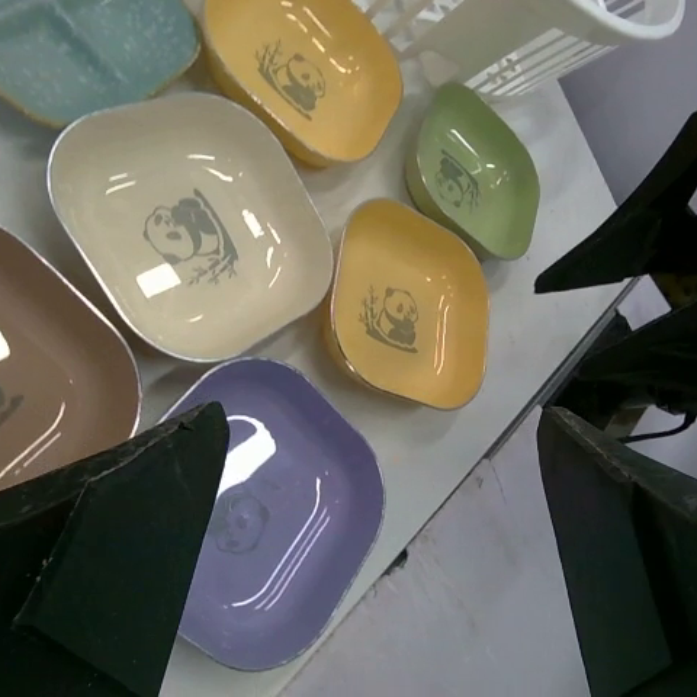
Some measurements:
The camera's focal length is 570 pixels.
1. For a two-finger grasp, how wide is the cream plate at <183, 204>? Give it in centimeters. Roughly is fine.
13
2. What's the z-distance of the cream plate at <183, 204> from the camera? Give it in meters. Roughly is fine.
0.35
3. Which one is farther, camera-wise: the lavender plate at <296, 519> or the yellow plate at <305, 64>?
yellow plate
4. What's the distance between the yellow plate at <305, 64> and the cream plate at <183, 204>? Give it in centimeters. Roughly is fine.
16
